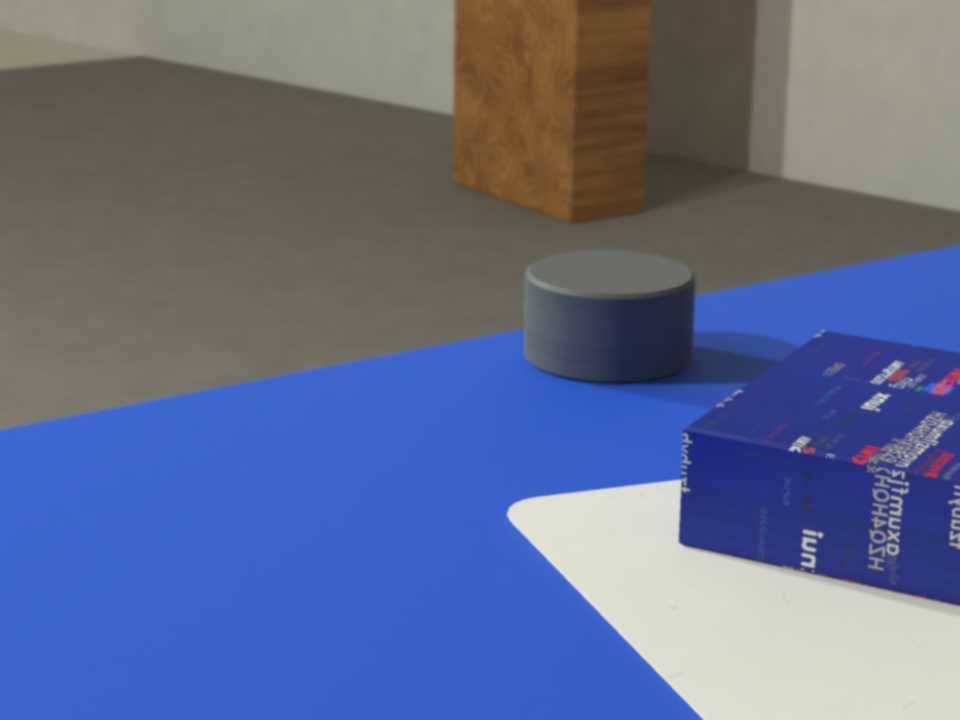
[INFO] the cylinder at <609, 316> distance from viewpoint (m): 0.56
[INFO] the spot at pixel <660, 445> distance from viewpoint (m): 0.52
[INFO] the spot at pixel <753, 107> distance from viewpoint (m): 4.03
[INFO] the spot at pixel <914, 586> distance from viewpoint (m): 0.44
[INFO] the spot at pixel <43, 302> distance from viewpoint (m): 3.18
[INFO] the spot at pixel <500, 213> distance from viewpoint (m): 3.73
